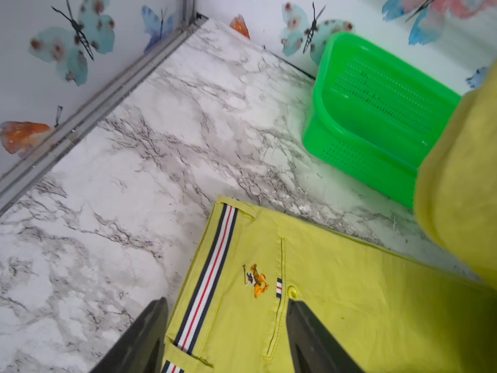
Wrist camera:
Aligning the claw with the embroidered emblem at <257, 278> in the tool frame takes 35 mm right and 98 mm down.
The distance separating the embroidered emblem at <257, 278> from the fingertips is 146 mm.
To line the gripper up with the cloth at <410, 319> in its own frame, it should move 266 mm right and 203 mm down.
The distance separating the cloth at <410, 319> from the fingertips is 358 mm.
